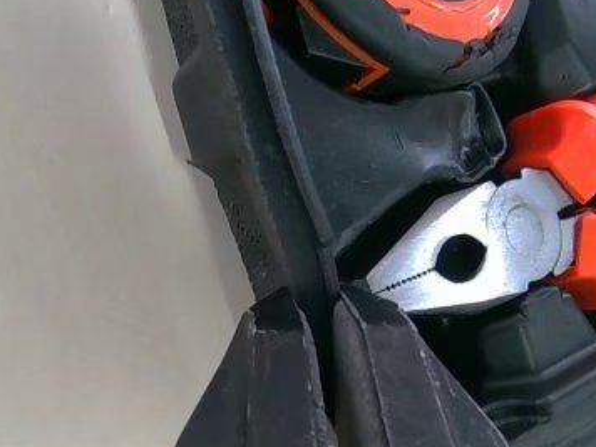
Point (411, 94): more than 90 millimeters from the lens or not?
Yes.
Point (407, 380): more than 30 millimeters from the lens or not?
Yes.
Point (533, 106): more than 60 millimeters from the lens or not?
Yes.
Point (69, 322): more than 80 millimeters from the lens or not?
Yes.
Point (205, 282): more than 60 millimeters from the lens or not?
Yes.
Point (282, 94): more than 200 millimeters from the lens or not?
No.
